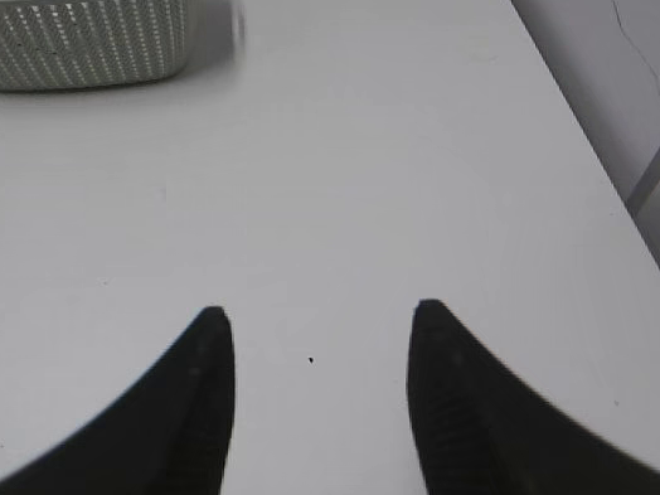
- the basket at column 74, row 20 z distance from camera (cm): 44.6
- pixel column 491, row 387 depth (cm): 8.9
- depth at pixel column 289, row 169 (cm): 45.5
- camera depth of pixel column 28, row 315 (cm): 38.4
- pixel column 171, row 258 distance from lens (cm): 40.8
- nearest to cam (pixel column 498, row 287|pixel column 166, row 1): pixel column 498, row 287
